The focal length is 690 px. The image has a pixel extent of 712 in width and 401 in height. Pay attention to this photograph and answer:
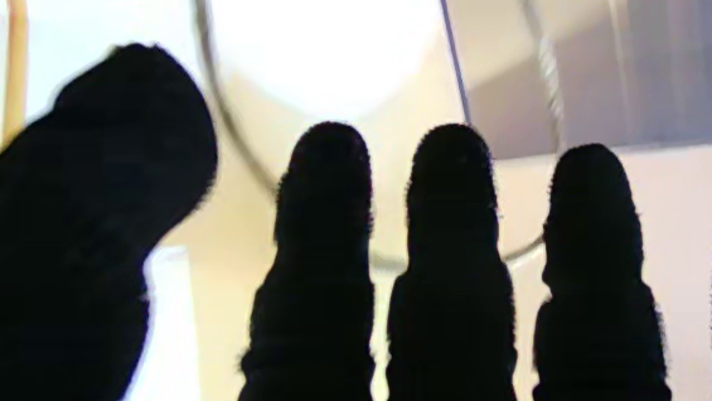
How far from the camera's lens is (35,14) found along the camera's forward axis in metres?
0.50

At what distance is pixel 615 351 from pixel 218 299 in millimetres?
432

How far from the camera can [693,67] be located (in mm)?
423

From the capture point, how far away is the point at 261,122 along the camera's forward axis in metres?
0.49

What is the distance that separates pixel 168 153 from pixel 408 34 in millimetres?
391

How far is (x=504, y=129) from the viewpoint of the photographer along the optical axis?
1.490ft

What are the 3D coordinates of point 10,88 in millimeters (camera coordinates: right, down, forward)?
(-237, -78, 506)

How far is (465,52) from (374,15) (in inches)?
2.54

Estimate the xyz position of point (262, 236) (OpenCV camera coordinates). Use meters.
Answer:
(-0.065, 0.025, 0.509)

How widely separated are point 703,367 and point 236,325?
0.34 m

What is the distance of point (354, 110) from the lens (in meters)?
0.47

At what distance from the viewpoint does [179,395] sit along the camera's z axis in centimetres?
52.2

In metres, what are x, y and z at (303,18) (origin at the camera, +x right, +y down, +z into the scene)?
(-0.033, -0.121, 0.465)

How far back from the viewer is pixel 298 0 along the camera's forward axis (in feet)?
1.52

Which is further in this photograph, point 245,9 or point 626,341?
point 245,9

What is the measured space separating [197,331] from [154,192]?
46.1 cm

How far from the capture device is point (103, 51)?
19.52 inches

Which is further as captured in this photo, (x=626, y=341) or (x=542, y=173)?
(x=542, y=173)

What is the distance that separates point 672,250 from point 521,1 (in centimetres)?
19.7

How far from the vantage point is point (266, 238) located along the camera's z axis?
0.51 meters
